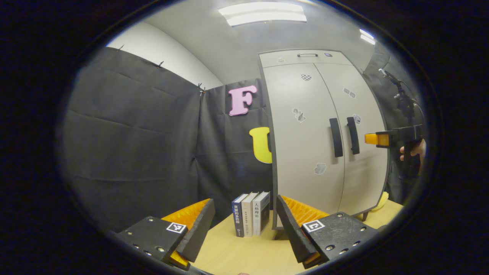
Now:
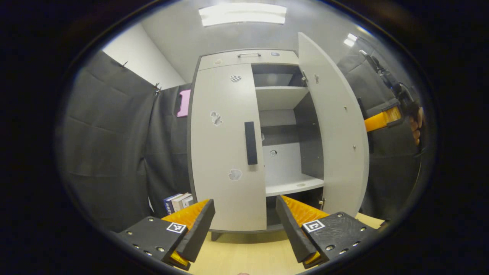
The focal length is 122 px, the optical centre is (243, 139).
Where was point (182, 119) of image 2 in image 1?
[236, 118]
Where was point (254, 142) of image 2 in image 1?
[339, 137]
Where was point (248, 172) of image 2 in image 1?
[332, 165]
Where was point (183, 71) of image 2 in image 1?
[219, 72]
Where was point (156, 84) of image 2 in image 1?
[199, 85]
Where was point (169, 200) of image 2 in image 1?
[238, 201]
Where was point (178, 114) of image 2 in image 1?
[231, 113]
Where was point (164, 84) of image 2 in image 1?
[206, 84]
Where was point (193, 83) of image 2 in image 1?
[262, 80]
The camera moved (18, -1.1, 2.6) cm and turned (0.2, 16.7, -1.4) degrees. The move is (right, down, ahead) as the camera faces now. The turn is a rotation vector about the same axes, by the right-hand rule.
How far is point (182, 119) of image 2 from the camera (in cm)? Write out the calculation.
Match in image 1: (236, 118)
Lens distortion: too large to triangulate
Depth by eye ≈ 98.6 cm
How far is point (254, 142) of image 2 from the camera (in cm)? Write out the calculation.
Match in image 1: (339, 137)
Lens distortion: too large to triangulate
Depth by eye ≈ 37.0 cm
